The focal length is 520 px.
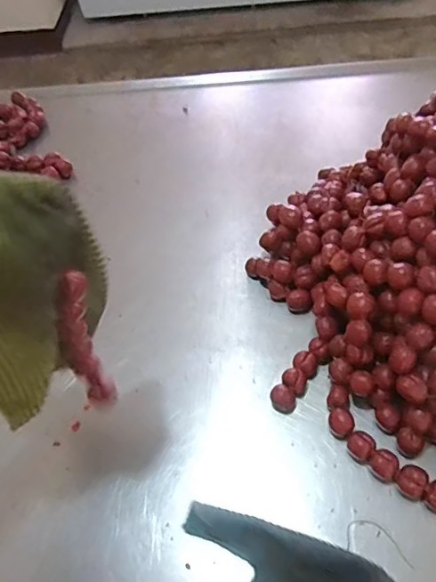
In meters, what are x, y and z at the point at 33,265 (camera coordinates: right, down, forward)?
(-0.158, -0.022, 0.450)

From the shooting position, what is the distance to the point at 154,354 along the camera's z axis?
787 mm

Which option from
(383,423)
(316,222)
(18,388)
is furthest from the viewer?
(316,222)

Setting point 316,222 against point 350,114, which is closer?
point 316,222

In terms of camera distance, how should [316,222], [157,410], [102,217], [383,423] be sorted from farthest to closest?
[102,217] → [316,222] → [157,410] → [383,423]

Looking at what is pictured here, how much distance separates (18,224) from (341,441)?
0.47 m

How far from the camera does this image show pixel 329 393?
0.70 meters

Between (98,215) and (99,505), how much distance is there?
1.699 ft

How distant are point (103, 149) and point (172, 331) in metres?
0.46

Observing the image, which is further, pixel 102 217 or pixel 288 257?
pixel 102 217

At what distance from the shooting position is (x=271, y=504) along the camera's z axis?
2.114 ft

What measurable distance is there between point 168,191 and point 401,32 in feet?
7.10

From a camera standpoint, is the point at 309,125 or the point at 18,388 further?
the point at 309,125

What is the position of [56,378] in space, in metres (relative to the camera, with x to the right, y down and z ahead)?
(-0.231, 0.126, 0.750)

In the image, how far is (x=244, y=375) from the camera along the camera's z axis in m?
0.75

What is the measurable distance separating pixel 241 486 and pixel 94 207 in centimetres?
58.0

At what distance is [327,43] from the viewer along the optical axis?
2.56 m

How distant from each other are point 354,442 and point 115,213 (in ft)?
1.96

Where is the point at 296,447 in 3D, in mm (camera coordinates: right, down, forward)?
(104, 207, 681)

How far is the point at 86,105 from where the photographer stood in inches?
44.77

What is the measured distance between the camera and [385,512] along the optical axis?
0.62 meters

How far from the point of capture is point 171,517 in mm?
648

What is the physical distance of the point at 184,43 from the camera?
8.521 feet
